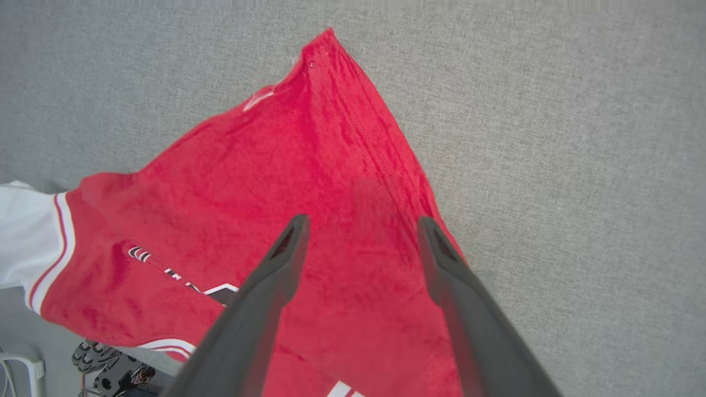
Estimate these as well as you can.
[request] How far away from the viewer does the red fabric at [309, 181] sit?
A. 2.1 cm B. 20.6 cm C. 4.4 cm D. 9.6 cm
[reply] B
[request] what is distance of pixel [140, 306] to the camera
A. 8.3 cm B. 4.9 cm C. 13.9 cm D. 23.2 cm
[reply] D
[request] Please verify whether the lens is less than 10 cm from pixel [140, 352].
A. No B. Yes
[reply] A
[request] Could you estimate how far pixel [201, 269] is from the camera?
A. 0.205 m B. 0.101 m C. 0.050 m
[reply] A
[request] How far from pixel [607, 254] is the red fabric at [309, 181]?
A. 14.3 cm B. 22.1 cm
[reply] B
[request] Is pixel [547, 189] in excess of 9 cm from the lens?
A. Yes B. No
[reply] A
